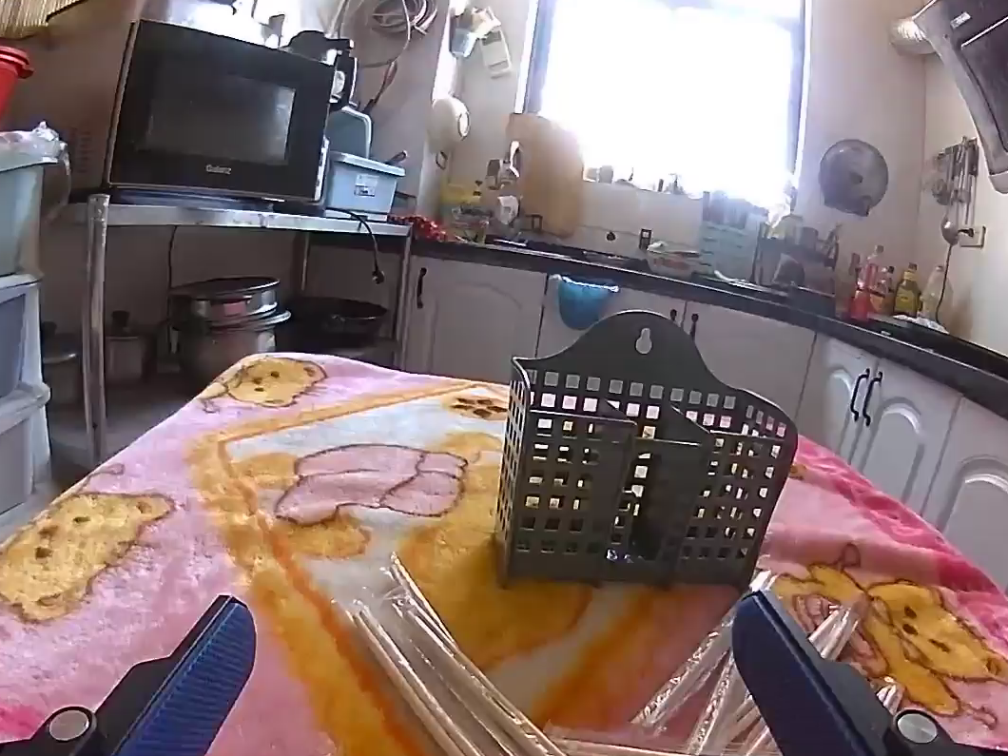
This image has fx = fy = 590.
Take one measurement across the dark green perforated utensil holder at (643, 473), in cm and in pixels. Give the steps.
Real size ≈ 17.7 cm
Opposite edges: (641, 584), (653, 313)
Size in pixels = sqrt((653 - 641)^2 + (584 - 313)^2) = 271 px
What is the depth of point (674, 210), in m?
2.02
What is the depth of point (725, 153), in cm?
197.2
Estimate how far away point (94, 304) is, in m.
0.64
